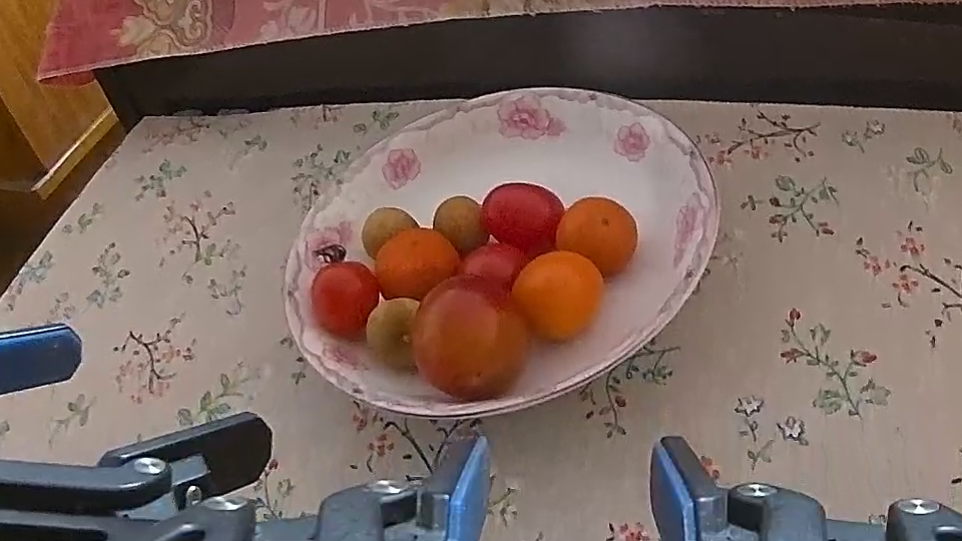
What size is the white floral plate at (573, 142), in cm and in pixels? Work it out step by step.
True size ≈ 17.7 cm
Edges: (292, 334), (709, 171)
Apparent size = √((709 - 292)² + (334 - 171)²) = 448 px
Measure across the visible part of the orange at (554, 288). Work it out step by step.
True size ≈ 3.1 cm
Edges: (528, 262), (589, 322)
Apparent size = √((589 - 528)² + (322 - 262)²) = 86 px
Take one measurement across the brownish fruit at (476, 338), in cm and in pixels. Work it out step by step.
True size ≈ 4.0 cm
Edges: (412, 338), (528, 338)
Apparent size = 528 - 412 = 116 px
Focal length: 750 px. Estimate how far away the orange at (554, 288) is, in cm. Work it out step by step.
Distance = focal length × true size / apparent size = 750 × 3.1 / 86 = 27.0 cm
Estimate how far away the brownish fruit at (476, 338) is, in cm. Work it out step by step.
Distance = focal length × true size / apparent size = 750 × 4.0 / 116 = 25.9 cm
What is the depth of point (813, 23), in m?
0.33
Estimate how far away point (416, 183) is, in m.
0.36
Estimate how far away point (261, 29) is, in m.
0.42
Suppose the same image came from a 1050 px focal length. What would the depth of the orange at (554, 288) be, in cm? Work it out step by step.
Distance = focal length × true size / apparent size = 1050 × 3.1 / 86 = 37.8 cm
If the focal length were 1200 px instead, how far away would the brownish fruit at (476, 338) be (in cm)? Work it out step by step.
Distance = focal length × true size / apparent size = 1200 × 4.0 / 116 = 41.4 cm
